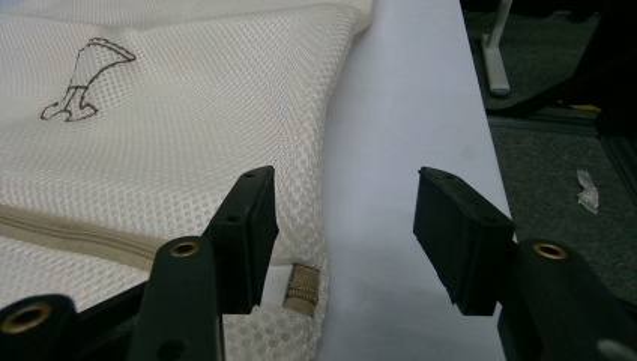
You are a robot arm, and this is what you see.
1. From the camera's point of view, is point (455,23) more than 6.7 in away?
yes
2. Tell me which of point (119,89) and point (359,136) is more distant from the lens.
point (119,89)
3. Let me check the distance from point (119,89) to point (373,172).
7.1 in
